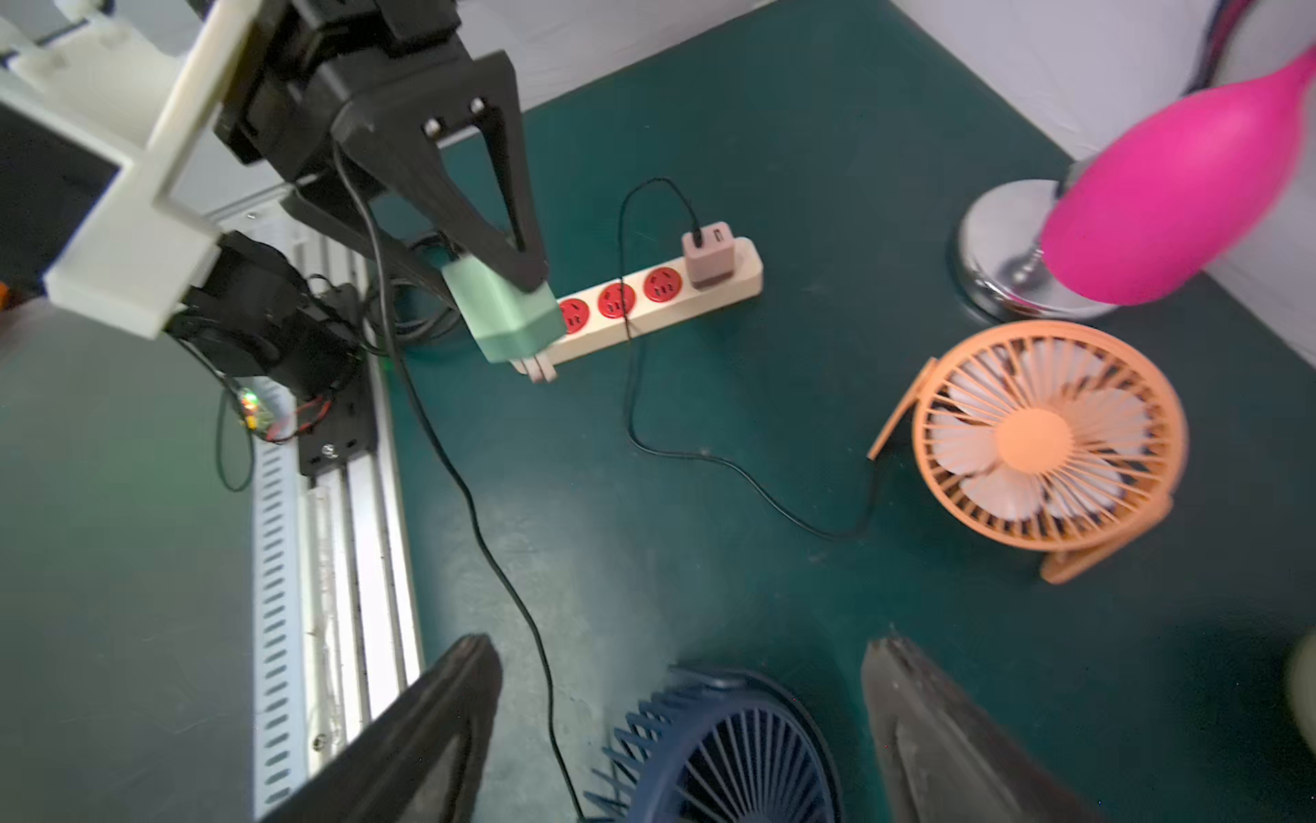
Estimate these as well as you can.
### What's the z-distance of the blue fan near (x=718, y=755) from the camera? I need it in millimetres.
Somewhere near 238 millimetres.

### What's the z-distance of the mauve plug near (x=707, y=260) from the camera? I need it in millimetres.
Somewhere near 395 millimetres.

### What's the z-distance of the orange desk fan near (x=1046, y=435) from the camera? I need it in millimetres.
Somewhere near 281 millimetres.

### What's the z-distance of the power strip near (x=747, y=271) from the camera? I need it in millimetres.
Somewhere near 430 millimetres.

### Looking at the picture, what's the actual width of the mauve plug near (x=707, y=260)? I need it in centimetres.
4.4 centimetres

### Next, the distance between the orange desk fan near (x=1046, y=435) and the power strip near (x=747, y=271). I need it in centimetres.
Estimated: 25.4 centimetres.

